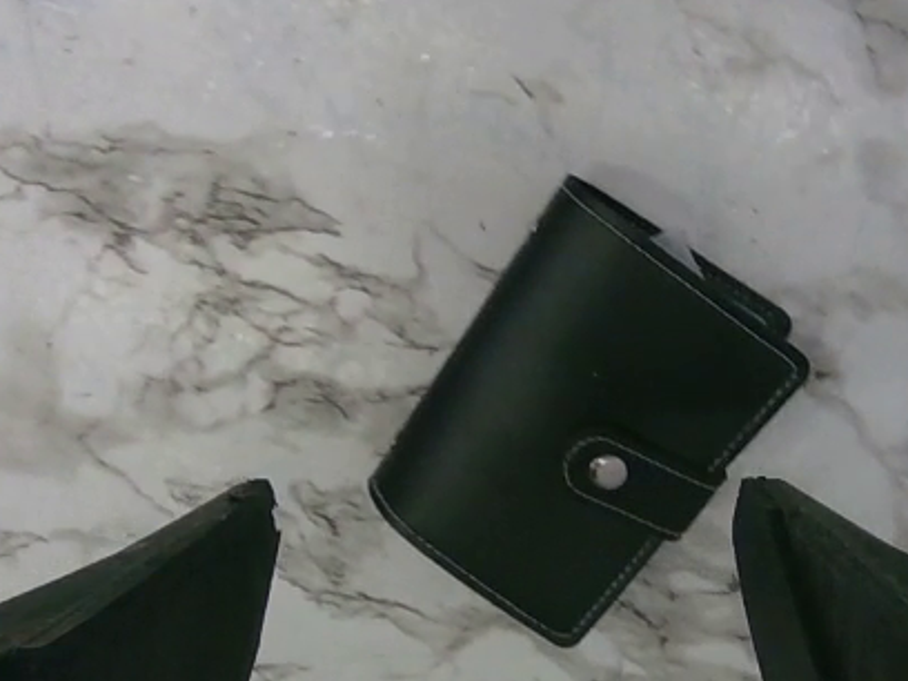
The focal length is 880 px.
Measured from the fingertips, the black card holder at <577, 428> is 78 millimetres away.
